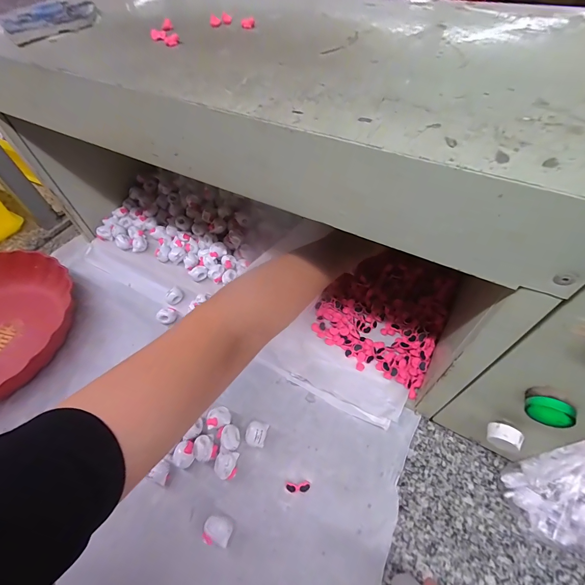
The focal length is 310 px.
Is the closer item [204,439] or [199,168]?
[199,168]

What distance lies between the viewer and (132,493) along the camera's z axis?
0.315 meters

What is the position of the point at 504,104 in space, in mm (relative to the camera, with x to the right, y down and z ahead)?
(116, -102, 169)

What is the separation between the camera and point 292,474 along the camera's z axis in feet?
1.049

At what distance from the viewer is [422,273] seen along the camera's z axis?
0.412m

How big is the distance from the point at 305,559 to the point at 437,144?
0.344 metres

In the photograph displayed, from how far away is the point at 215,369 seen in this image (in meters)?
0.224

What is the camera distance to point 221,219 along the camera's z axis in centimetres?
47.2

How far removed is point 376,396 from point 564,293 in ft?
0.726

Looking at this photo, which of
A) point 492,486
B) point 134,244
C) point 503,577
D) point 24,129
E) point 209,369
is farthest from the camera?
point 134,244

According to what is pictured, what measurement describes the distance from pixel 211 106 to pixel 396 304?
31.5cm

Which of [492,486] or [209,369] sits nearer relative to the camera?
[209,369]

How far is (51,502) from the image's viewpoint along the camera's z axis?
15.5 centimetres

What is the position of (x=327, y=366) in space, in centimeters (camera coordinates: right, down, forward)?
(4.2, 8.8, 36.9)

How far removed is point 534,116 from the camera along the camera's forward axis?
0.161 meters

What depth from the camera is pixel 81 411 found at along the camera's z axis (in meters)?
0.170

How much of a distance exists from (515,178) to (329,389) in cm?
27.7

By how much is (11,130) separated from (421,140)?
0.478 m

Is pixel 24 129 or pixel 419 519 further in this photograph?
pixel 24 129

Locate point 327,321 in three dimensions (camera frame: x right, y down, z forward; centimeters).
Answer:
(4.5, 3.8, 40.4)

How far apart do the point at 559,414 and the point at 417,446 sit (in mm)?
155

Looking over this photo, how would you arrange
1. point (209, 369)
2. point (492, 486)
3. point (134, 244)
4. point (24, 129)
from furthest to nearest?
point (134, 244)
point (24, 129)
point (492, 486)
point (209, 369)

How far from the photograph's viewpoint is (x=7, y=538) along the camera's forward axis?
14.5 cm
